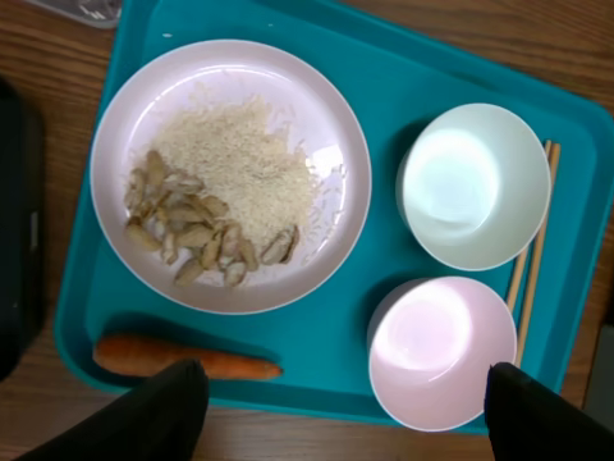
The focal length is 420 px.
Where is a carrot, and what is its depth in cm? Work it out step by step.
Position in the image: (132, 354)
Endpoints: (93, 354), (260, 359)
Size in pixels = sqrt((260 - 93)**2 + (359 - 354)**2) = 167 px
Actual size ~ 11.0 cm
Distance = focal length * actual size / size in pixels = 420 * 11.0 / 167 = 27.7 cm
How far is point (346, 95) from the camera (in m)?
0.317
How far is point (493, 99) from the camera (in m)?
0.346
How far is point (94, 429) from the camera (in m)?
0.061
